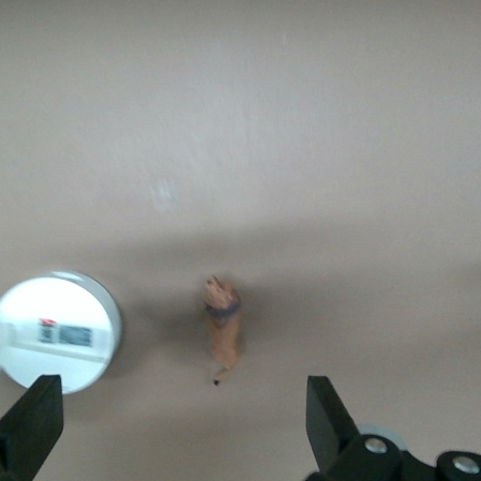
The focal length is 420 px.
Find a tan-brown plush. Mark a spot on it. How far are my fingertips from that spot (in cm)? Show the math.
Where the fingertips would meet: pixel (186, 385), depth ≈ 16.4 cm
Tan-brown plush: pixel (222, 299), depth ≈ 37.1 cm
Forward = object depth - fingertip depth = 37.1 - 16.4 = 20.7 cm
Right of the fingertips ≈ 1.9 cm
Down from the fingertips ≈ 0.1 cm
Distance = sqrt(forward^2 + right^2 + down^2) = sqrt(20.7^2 + 1.9^2 + 0.1^2) = 20.8 cm
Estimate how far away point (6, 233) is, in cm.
43.3
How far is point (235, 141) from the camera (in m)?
0.421
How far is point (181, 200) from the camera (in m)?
0.429
